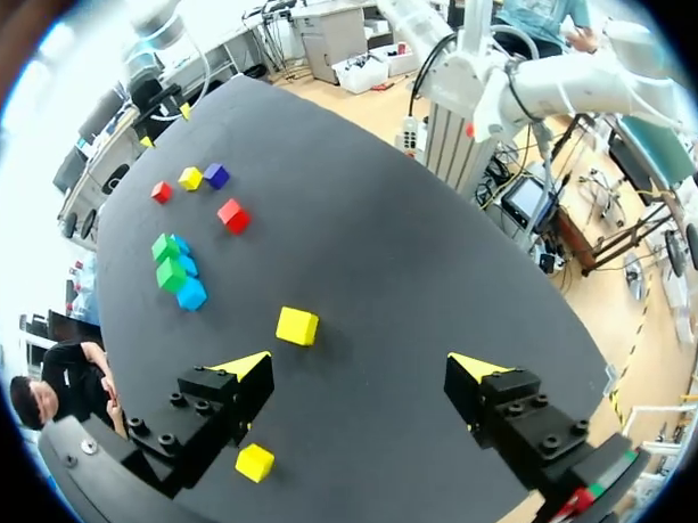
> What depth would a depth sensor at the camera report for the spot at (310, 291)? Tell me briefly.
Depth: 262 millimetres.
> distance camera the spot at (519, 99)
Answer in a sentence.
That's 291 millimetres.
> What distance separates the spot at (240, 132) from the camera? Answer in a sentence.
The depth is 404 millimetres.
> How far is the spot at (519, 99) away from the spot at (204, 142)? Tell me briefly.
Straight line: 668 millimetres.
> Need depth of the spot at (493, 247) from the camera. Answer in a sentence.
Its depth is about 244 millimetres.
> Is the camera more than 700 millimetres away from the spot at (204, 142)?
Nope
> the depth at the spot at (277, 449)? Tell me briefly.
Estimated at 201 millimetres.
